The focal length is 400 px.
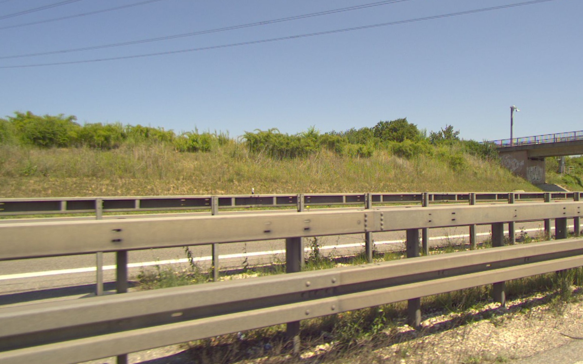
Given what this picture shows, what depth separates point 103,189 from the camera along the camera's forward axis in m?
25.3

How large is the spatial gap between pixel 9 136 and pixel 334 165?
24.5m

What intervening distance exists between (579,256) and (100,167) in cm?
2719

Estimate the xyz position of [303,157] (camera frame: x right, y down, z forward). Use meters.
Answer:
(1.13, -2.17, 36.48)

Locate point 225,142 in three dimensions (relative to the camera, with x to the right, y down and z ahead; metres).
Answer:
(-5.76, -3.37, 35.66)

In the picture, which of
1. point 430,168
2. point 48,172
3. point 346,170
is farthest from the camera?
point 430,168

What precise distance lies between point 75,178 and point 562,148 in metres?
51.4

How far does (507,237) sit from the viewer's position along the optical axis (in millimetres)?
8532

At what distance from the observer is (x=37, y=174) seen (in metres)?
24.8

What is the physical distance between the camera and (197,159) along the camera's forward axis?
31.5 m

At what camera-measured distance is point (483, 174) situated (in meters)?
45.8

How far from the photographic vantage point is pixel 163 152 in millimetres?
30894

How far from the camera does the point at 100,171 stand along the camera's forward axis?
87.2 feet

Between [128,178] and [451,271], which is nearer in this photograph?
[451,271]

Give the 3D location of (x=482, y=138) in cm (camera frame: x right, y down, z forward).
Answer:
(2576, -568, 5240)

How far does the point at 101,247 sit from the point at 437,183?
40.3m

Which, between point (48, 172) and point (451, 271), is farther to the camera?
point (48, 172)

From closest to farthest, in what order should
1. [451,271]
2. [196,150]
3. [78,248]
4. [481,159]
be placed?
[78,248] < [451,271] < [196,150] < [481,159]

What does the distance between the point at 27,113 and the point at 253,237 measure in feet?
106

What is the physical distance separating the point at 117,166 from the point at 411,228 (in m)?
27.2

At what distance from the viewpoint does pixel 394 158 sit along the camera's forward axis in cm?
4150

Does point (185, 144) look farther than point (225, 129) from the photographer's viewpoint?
No

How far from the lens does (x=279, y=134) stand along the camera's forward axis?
1471 inches
